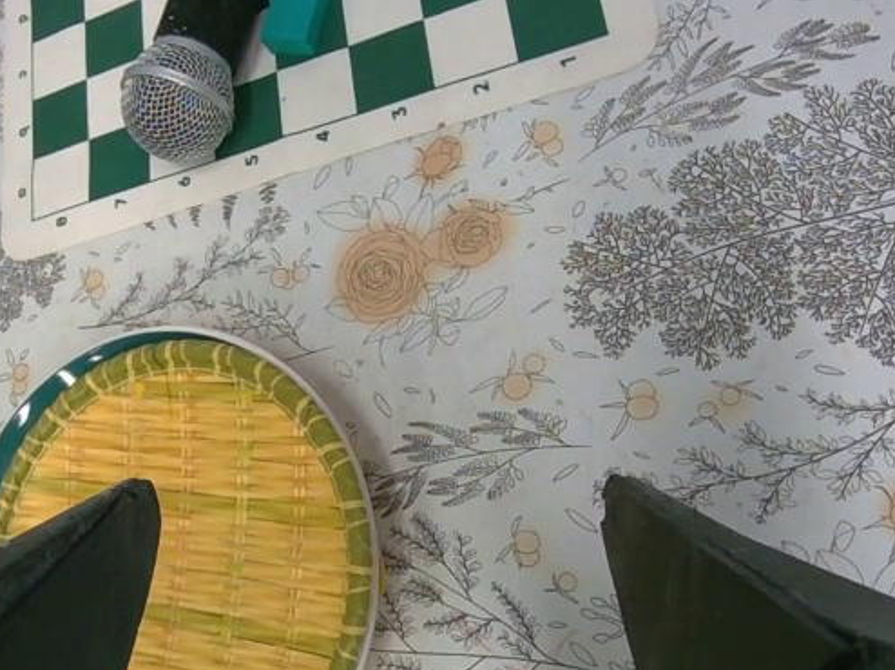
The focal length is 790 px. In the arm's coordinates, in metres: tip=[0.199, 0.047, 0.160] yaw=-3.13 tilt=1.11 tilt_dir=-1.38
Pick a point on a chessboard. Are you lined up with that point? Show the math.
Chessboard: pixel (462, 37)
Going straight down, the gripper lands at: (530, 528)
Error right in the picture: about -0.020 m
Error up in the picture: about 0.213 m
Picture right, in the arm's axes = (cos(yaw), sin(yaw)) = (cos(-3.13), sin(-3.13)) = (-1.000, -0.012)
Picture up, in the arm's axes = (-sin(yaw), cos(yaw)) = (0.012, -1.000)
Move = error right * picture right + error up * picture up = -0.020 * (-1.000, -0.012) + 0.213 * (0.012, -1.000) = (0.023, -0.213) m
Target = tip + move = (0.199, 0.047) + (0.023, -0.213) = (0.222, -0.166) m
Length of the move = sqrt(0.023^2 + (-0.213)^2) = 0.214 m
Lined up (within 0.02 m)? 0.214 >= 0.02, so no
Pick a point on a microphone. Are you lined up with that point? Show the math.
Microphone: pixel (174, 84)
Going straight down, the gripper lands at: (530, 528)
Error right in the picture: about -0.135 m
Error up in the picture: about 0.189 m
Picture right, in the arm's axes = (cos(yaw), sin(yaw)) = (cos(-3.13), sin(-3.13)) = (-1.000, -0.012)
Picture up, in the arm's axes = (-sin(yaw), cos(yaw)) = (0.012, -1.000)
Move = error right * picture right + error up * picture up = -0.135 * (-1.000, -0.012) + 0.189 * (0.012, -1.000) = (0.137, -0.187) m
Target = tip + move = (0.199, 0.047) + (0.137, -0.187) = (0.336, -0.140) m
Length of the move = sqrt(0.137^2 + (-0.187)^2) = 0.232 m
Lined up (within 0.02 m)? 0.232 >= 0.02, so no
